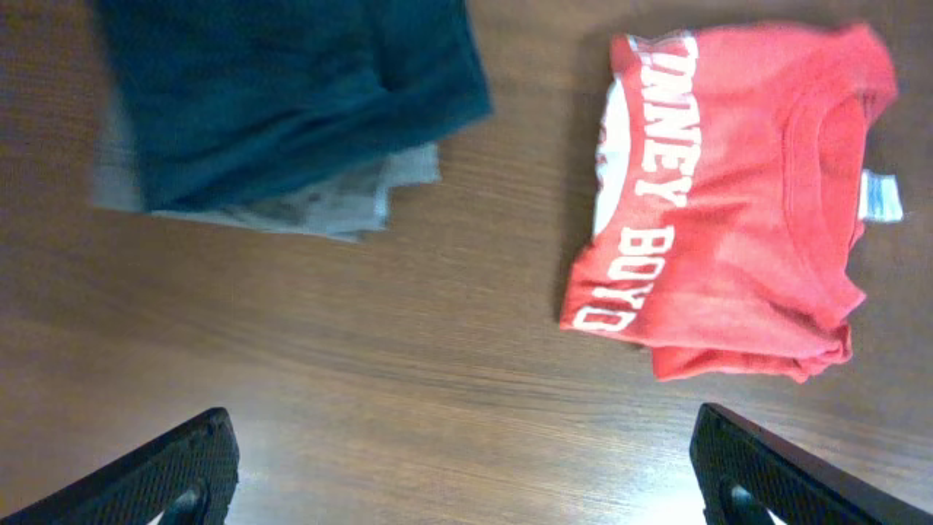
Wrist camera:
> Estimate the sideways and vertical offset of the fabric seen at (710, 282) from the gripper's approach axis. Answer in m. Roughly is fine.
It's 0.18 meters to the right and 0.09 meters down in the gripper's frame.
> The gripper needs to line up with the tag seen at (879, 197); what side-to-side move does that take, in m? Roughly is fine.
Approximately 0.31 meters to the right.
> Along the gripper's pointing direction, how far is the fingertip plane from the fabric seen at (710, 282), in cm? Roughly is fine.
About 23 centimeters.
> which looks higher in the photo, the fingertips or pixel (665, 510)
In the photo, the fingertips appear higher than pixel (665, 510).
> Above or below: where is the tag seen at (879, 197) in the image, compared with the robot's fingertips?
In the image, the tag seen at (879, 197) is above the robot's fingertips.
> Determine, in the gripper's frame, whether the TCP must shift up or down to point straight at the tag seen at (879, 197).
For pointing at the tag seen at (879, 197), the required vertical shift in the end effector's frame is down.
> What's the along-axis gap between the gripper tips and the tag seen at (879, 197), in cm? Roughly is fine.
27 centimeters in the pointing direction.
